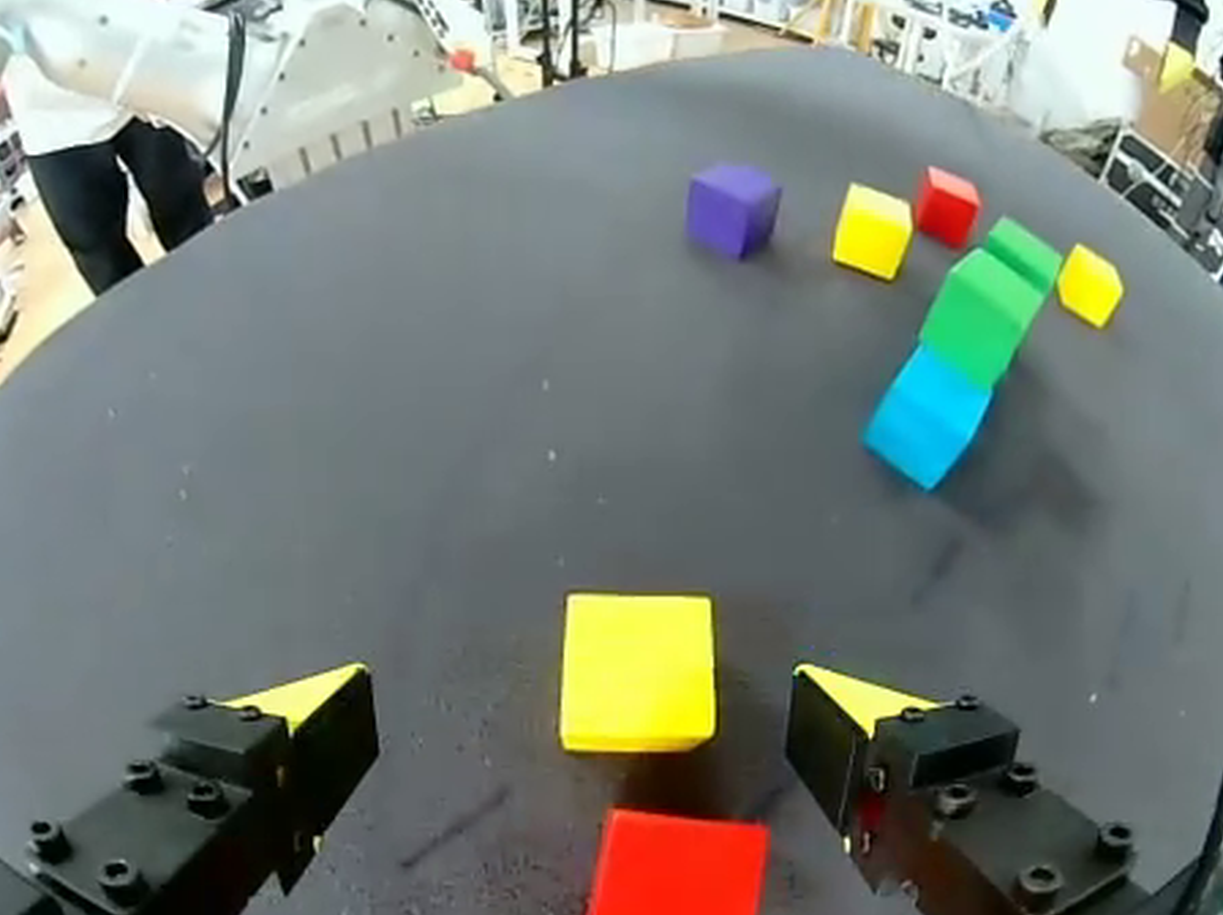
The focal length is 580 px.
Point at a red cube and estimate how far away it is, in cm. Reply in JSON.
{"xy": [946, 213], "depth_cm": 24.8}
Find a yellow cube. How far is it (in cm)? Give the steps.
Position in the image: (636, 654)
Endpoints: (565, 672), (712, 672)
Size in the image = 712 - 565 = 147 px
Real size ≈ 2.9 cm
Depth = focal length × real size / size in the image = 580 × 2.9 / 147 = 11.4 cm
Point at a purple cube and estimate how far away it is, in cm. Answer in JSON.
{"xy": [734, 200], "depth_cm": 21.3}
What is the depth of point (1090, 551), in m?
0.154
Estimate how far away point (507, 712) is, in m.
0.131
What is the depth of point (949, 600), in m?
0.147
